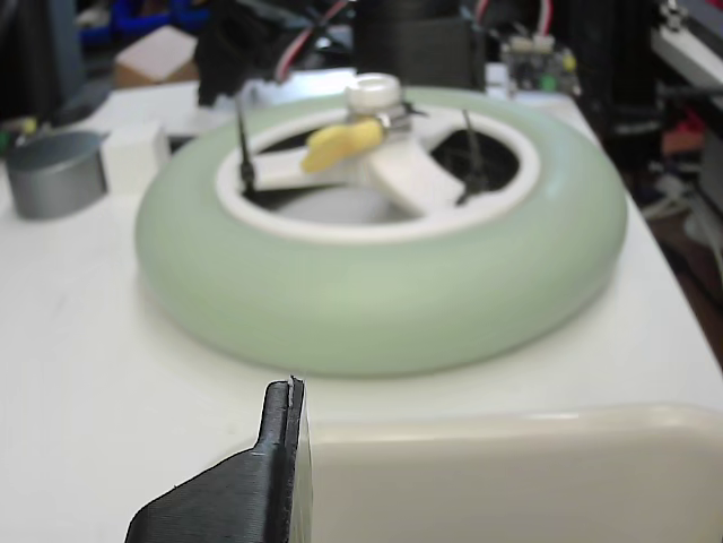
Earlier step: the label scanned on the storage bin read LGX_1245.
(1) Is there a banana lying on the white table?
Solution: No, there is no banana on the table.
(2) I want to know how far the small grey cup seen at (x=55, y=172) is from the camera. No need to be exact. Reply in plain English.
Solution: 50 cm or so.
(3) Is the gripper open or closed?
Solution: I can't tell, because only one dark finger is clearly in view.
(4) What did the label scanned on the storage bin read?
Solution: LGX_1245
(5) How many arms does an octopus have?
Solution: An octopus has eight arms.
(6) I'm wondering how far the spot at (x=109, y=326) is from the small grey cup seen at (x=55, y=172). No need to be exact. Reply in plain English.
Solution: Roughly 16 cm in a straight line.
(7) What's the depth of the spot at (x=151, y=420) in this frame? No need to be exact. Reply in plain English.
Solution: The depth is 34 cm.
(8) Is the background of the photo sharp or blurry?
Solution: The background is blurry.
